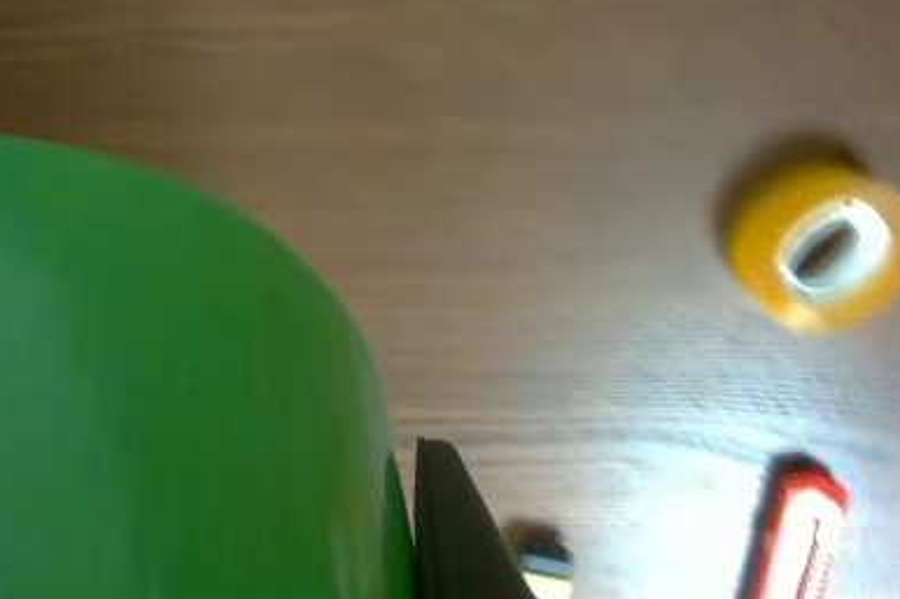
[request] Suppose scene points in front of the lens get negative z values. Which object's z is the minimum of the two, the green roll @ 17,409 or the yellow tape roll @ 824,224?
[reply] the yellow tape roll
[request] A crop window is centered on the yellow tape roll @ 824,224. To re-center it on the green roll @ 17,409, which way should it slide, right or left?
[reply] left
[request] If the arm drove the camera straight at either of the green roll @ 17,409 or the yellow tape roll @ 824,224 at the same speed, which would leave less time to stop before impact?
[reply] the green roll
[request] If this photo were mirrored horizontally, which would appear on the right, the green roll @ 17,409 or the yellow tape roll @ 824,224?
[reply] the green roll
